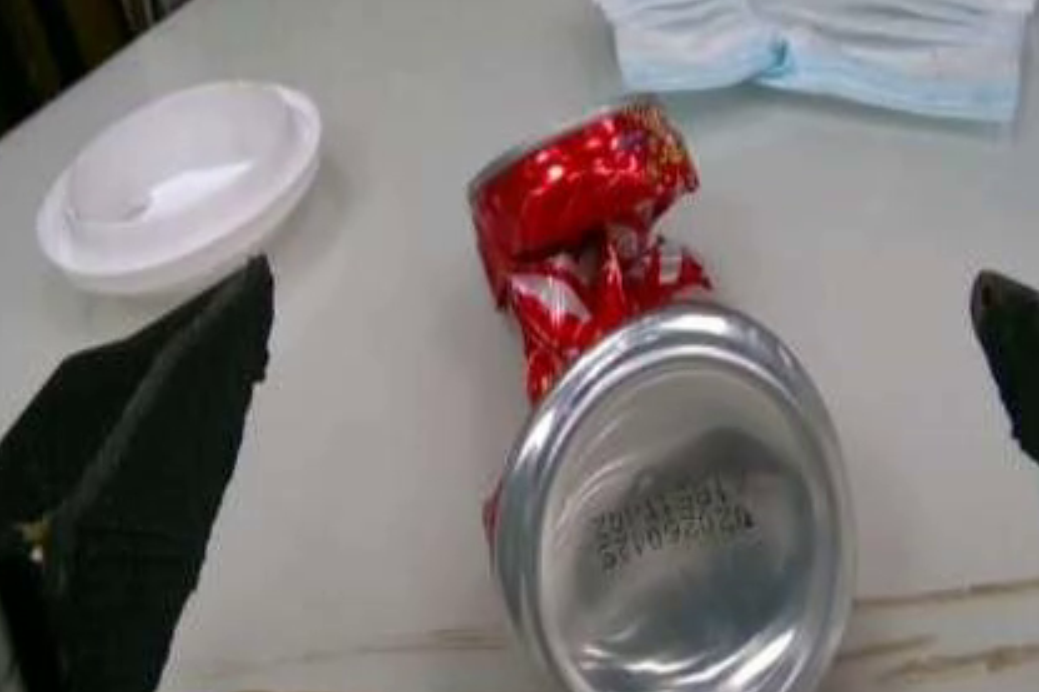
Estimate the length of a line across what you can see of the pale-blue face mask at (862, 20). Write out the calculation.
Physical size ≈ 14.2 cm
Endpoints: (606, 13), (1025, 25)
Size in pixels = √((1025 − 606)² + (25 − 13)²) = 419 px
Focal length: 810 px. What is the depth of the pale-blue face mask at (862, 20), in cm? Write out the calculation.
Distance from the camera = focal length × physical size ÷ size in pixels = 810 × 14.2 ÷ 419 = 27.5 cm
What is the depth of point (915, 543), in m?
0.154
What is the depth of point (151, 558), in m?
0.084
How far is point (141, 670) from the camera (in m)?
0.082
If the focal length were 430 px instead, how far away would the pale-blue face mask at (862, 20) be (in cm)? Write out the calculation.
Distance from the camera = focal length × physical size ÷ size in pixels = 430 × 14.2 ÷ 419 = 14.6 cm
